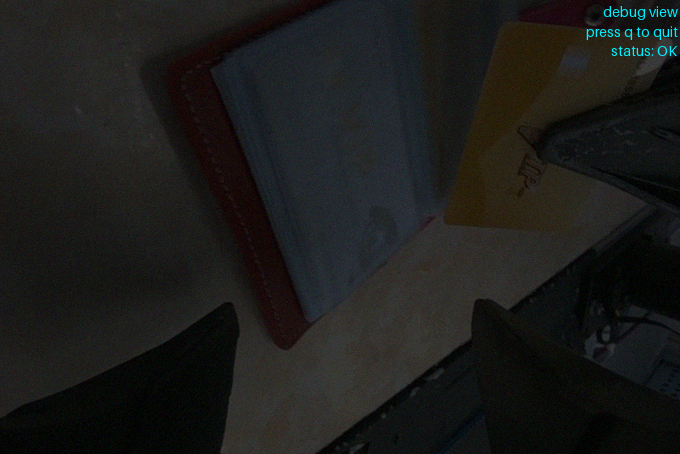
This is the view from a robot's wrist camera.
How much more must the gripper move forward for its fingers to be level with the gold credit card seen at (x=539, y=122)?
6.7 cm more.
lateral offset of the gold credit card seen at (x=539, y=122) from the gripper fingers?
Probably 6.3 cm to the right.
